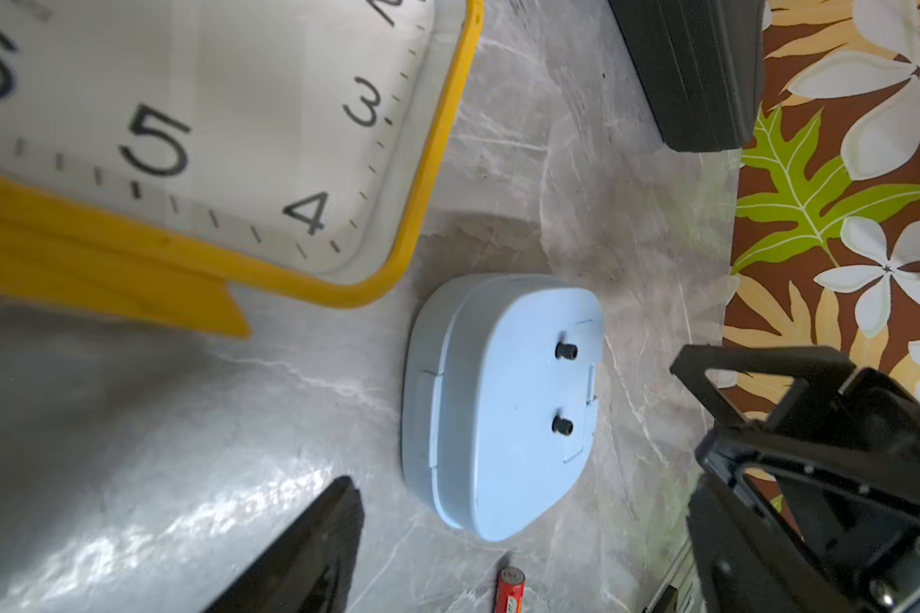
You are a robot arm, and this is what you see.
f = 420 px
Where along the depth axis is the red battery at 508,605, counting from the camera, in millimeters?
212 millimetres.
What would it take, sideways and vertically, for the arm to point at the red battery at 508,605, in millimeters?
8 millimetres left and 151 millimetres down.
